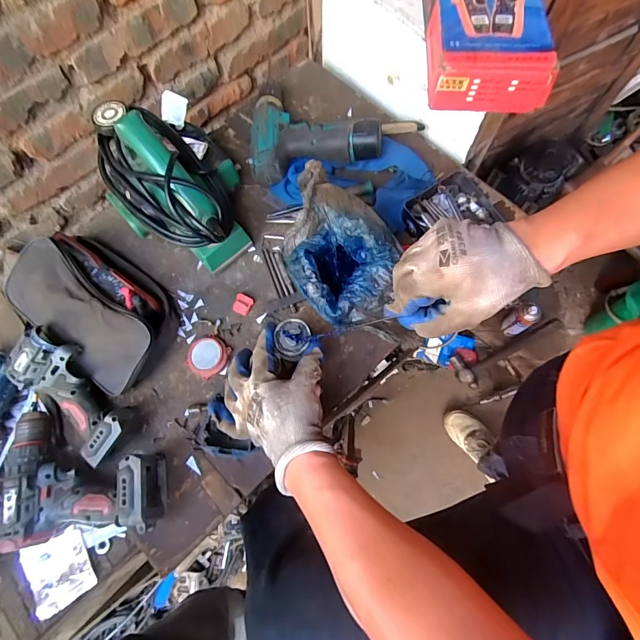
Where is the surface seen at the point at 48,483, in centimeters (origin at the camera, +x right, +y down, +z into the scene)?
(-31.3, 18.8, 44.7)

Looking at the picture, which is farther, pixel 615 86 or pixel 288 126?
pixel 615 86

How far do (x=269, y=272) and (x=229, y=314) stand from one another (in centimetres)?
8.6

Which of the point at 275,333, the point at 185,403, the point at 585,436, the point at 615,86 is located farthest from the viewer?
the point at 615,86

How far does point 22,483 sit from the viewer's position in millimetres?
436

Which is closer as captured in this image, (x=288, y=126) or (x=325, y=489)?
(x=325, y=489)

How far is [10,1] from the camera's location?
466 mm

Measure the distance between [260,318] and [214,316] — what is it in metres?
0.068

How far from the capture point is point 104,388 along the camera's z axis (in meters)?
0.502

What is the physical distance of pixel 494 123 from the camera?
59.0 centimetres

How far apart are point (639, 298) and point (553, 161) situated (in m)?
0.443

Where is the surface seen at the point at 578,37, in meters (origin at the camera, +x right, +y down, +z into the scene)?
(0.575, -0.630, 0.862)

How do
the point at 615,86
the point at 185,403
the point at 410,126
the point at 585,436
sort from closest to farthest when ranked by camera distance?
the point at 585,436
the point at 185,403
the point at 410,126
the point at 615,86

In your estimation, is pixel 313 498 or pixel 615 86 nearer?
pixel 313 498

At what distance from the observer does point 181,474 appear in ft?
1.600

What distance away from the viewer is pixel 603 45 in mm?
916

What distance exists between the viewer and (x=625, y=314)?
1070mm

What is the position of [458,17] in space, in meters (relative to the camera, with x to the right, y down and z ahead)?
(0.171, -0.374, 0.479)

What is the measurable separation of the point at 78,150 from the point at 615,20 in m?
1.153

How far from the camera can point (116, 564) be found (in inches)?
18.37

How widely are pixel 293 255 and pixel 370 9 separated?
427mm

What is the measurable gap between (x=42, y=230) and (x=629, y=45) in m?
1.382

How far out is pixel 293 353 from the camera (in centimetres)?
45.2
